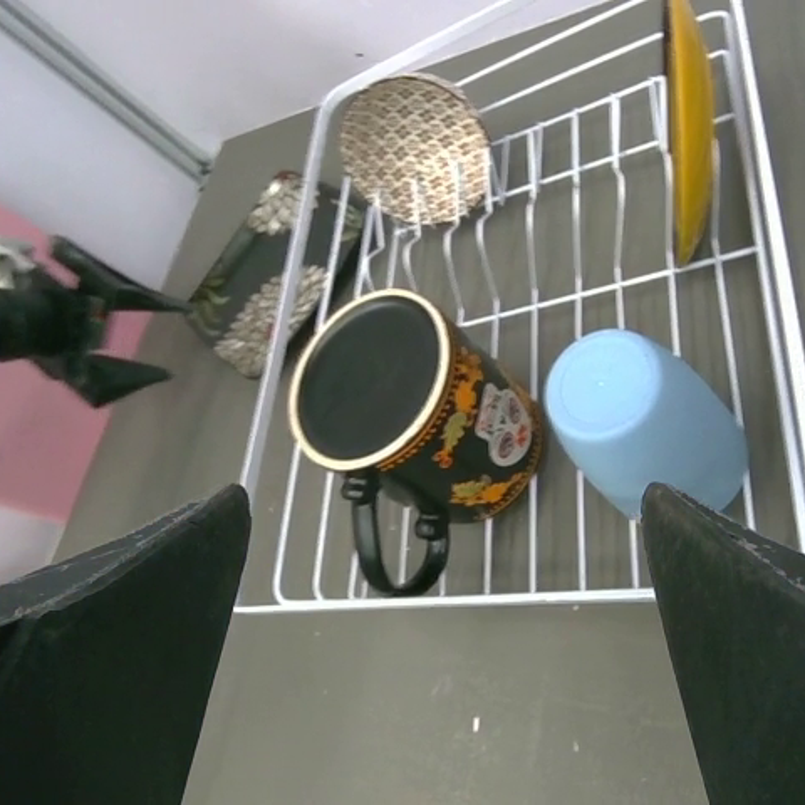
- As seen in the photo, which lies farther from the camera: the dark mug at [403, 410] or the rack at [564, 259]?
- The farther one is the rack.
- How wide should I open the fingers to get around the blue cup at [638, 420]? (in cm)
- The blue cup at [638, 420]: about 6.6 cm.
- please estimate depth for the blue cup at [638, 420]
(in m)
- Around 0.260 m.
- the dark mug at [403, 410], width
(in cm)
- Looks like 13.8 cm.
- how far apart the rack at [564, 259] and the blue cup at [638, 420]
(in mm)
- 240 mm or so.
